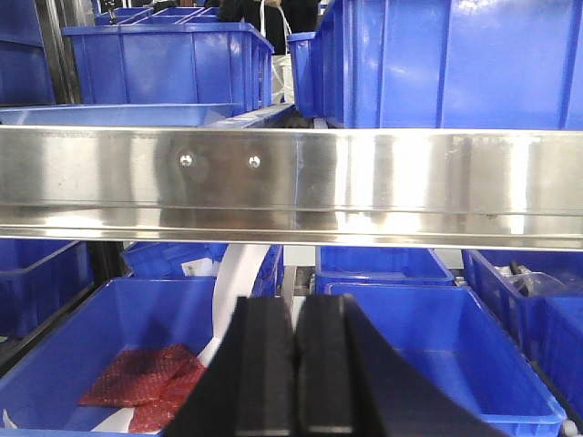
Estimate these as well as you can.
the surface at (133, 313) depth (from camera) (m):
1.00
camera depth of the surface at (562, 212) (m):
0.38
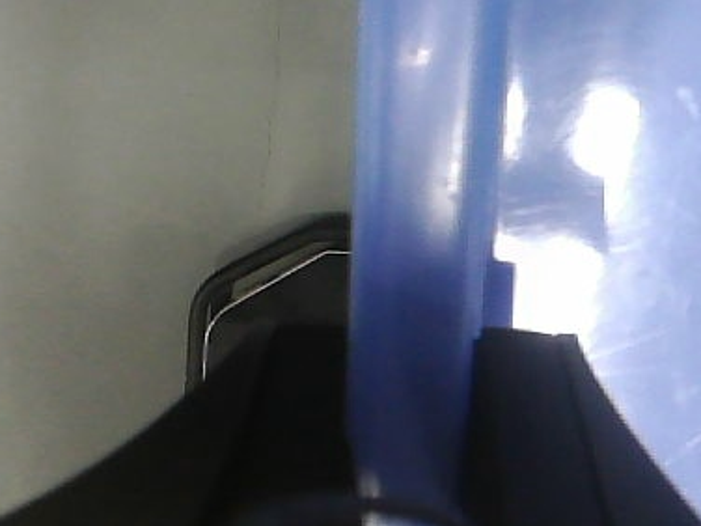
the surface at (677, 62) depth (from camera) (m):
0.16
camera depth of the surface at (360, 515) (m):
0.09
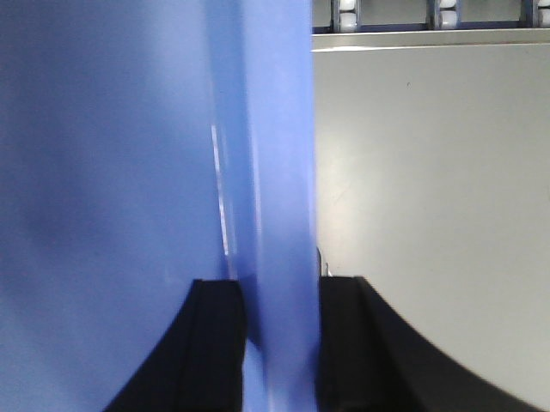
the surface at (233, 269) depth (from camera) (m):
0.16
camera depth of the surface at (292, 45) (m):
0.10
